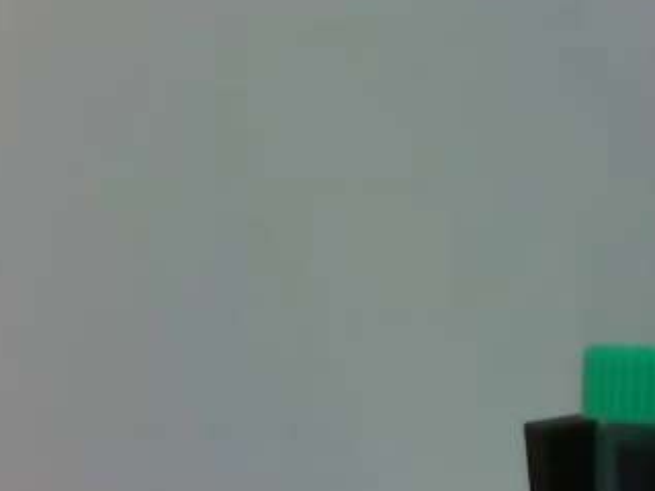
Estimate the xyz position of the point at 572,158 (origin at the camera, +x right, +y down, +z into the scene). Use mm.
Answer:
(149, -53, 759)

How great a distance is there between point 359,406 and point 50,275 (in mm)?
210

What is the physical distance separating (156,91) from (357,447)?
223 millimetres

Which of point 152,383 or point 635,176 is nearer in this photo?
point 152,383

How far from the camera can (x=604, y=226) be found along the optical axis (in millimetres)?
800

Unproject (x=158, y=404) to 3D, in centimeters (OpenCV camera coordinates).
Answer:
(-7.0, 6.6, 51.4)

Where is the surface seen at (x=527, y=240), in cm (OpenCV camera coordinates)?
(11.7, -0.3, 73.0)

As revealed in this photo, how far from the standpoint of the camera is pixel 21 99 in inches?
17.62

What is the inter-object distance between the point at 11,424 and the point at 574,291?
16.61 inches

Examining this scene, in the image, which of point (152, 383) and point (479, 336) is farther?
point (479, 336)

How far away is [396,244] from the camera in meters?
0.633

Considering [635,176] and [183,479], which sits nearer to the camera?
[183,479]

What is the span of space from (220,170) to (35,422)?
0.133 m

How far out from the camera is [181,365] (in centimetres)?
52.1

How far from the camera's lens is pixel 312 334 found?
1.927 ft

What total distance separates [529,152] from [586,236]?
90mm

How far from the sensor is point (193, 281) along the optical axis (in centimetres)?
52.3

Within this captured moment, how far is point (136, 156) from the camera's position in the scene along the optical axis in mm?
491

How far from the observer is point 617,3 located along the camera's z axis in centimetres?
78.3

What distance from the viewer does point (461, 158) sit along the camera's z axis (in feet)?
2.194

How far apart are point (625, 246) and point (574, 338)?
0.080 meters
